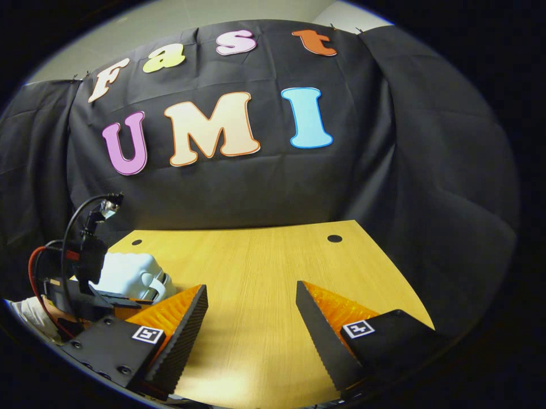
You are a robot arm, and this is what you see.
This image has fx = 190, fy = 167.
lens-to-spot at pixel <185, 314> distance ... 88 millimeters
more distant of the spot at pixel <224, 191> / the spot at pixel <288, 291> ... The spot at pixel <224, 191>
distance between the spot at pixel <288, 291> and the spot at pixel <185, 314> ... 416 millimeters
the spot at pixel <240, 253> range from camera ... 626 millimeters
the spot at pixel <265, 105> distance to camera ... 663 millimeters
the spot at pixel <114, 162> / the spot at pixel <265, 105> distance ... 793 millimeters
